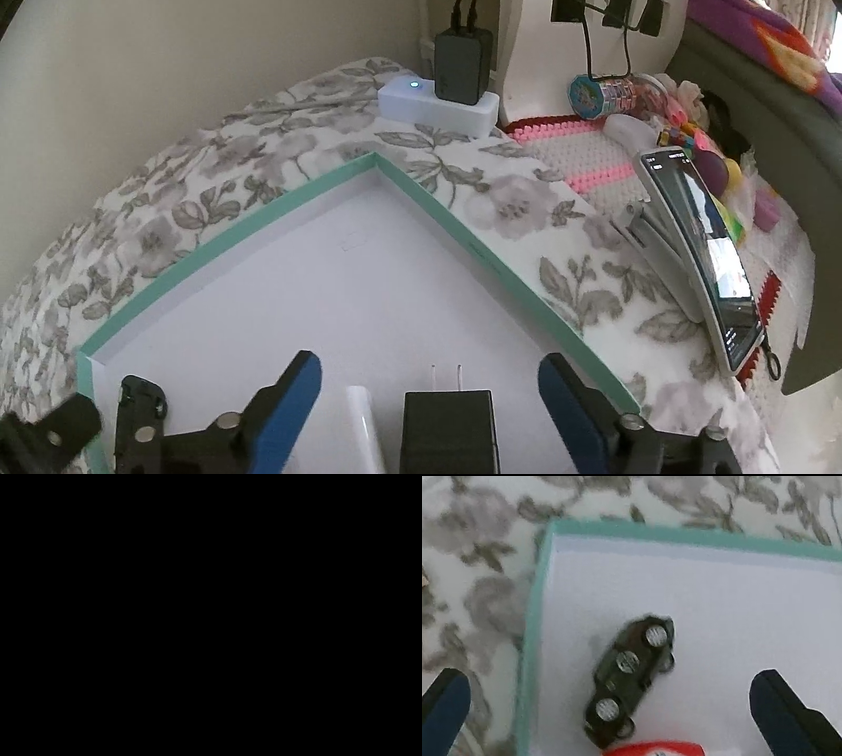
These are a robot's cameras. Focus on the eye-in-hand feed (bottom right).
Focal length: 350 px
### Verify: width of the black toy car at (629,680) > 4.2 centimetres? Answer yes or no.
No

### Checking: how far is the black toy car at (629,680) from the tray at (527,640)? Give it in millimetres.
54 millimetres

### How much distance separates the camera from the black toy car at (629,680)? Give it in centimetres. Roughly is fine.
16 centimetres

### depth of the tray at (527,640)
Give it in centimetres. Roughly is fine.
17 centimetres

